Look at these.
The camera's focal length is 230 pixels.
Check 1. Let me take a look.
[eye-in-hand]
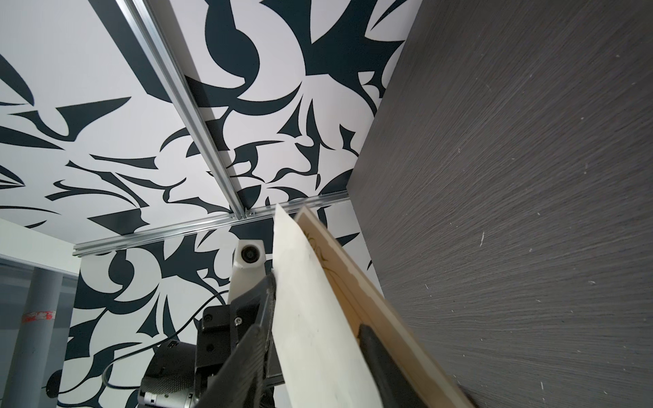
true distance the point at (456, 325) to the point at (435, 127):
327 mm
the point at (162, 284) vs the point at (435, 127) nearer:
the point at (435, 127)
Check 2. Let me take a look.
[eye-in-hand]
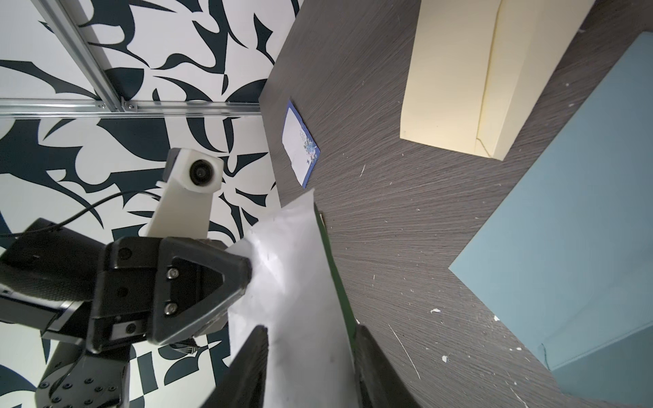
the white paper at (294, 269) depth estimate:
113 mm
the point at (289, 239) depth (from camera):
118 mm
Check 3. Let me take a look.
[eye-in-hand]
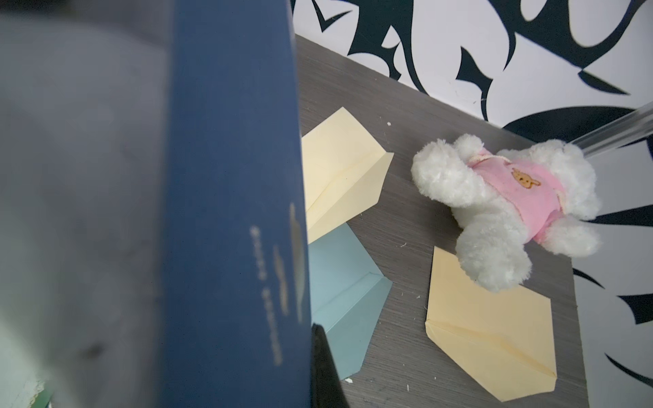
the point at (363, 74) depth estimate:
451 mm
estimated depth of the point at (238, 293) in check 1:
246 mm
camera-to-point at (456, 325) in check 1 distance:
408 mm
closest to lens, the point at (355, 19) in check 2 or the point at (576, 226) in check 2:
the point at (576, 226) in check 2
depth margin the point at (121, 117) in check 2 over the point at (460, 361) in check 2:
354 mm
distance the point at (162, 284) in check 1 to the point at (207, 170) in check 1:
400 mm
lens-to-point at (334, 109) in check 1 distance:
535 mm
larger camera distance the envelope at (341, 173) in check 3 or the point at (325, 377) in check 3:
the envelope at (341, 173) in check 3
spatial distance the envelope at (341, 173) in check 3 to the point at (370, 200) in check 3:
69 mm
